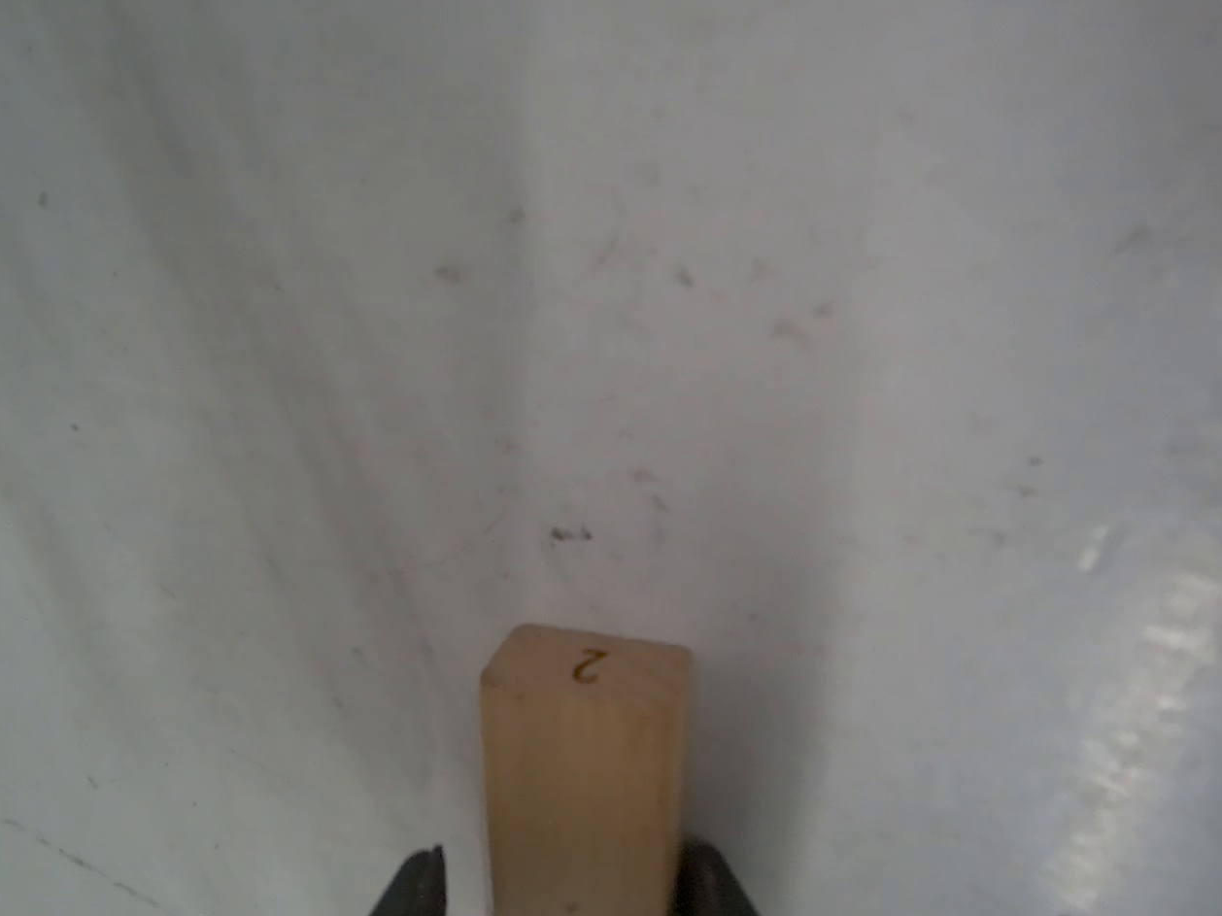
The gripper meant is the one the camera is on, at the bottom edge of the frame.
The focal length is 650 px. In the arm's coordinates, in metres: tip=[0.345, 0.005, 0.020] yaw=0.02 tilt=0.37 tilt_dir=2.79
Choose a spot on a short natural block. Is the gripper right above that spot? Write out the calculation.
Short natural block: at (584, 839)
Spot straight below the gripper: (566, 884)
Offset right in the picture ≈ 0.006 m
Offset up in the picture ≈ 0.018 m
Picture right, in the arm's axes = (cos(yaw), sin(yaw)) = (cos(0.02), sin(0.02)) = (1.000, 0.020)
Picture up, in the arm's axes = (-sin(yaw), cos(yaw)) = (-0.020, 1.000)
Move = offset right × picture right + offset up × picture up = 0.006 × (1.000, 0.020) + 0.018 × (-0.020, 1.000) = (0.006, 0.018) m
Target = tip + move = (0.345, 0.005) + (0.006, 0.018) = (0.351, 0.023) m
Length of the move = √(0.006² + 0.018²) = 0.019 m
Lined up (within 0.02 m)? 0.019 < 0.02, so yes
